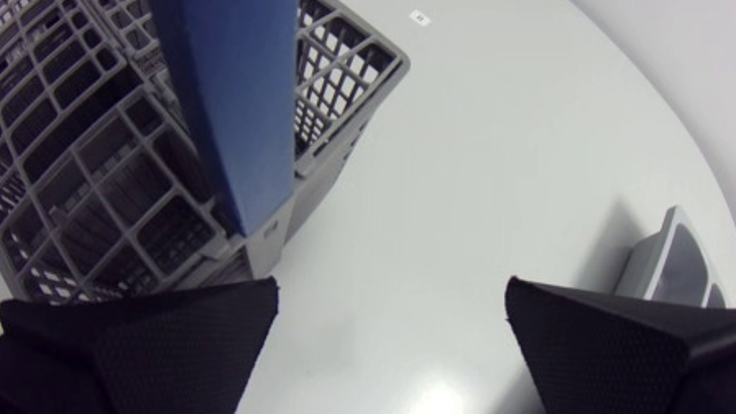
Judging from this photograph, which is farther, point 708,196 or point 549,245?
point 708,196

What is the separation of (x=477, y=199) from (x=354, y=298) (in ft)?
0.371

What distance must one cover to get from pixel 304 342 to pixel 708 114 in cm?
62.2

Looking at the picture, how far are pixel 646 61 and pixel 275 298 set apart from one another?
582mm

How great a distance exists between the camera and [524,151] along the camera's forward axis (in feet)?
0.941

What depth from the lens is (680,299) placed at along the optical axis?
251 millimetres

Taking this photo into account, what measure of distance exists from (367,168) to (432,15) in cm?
17.7

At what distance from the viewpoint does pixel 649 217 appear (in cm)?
31.3

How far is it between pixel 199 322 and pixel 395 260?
0.172 metres

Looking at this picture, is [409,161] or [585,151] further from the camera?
[585,151]

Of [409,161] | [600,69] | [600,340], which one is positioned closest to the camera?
[600,340]

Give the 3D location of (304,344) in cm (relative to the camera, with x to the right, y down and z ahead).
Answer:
(-3.6, 7.8, 20.0)

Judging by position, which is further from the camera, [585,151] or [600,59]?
[600,59]

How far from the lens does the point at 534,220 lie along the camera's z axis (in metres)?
0.267

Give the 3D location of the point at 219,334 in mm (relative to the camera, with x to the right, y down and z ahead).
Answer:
(-32, 27, 72)

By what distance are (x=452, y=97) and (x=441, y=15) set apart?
0.324ft

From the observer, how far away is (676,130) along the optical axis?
15.39 inches

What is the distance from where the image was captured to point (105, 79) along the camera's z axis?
9.3 cm

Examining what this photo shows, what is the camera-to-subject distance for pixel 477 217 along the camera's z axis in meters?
0.255

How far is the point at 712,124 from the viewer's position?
38.5 centimetres

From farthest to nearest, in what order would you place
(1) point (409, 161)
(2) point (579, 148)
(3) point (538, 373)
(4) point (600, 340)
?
(2) point (579, 148)
(1) point (409, 161)
(3) point (538, 373)
(4) point (600, 340)

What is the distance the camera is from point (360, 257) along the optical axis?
22.4cm

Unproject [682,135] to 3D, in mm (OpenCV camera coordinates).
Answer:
(457, -100, 395)
